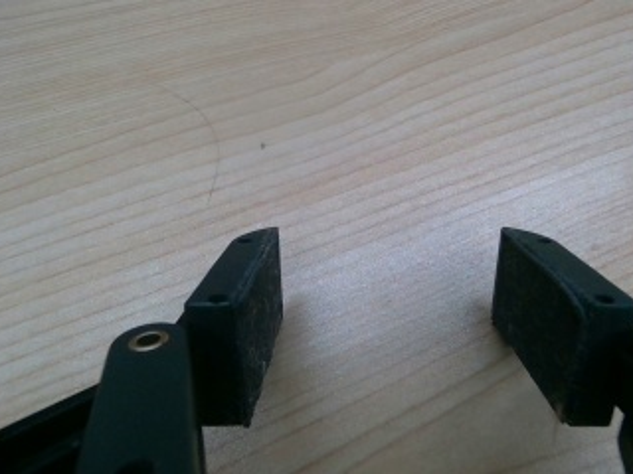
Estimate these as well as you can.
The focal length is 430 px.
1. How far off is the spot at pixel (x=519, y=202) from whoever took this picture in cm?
16.6 cm
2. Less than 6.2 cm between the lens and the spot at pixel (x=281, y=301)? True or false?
false
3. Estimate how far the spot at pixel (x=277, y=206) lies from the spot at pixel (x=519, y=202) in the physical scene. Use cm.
9.6 cm
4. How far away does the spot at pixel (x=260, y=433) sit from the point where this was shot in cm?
11.5 cm
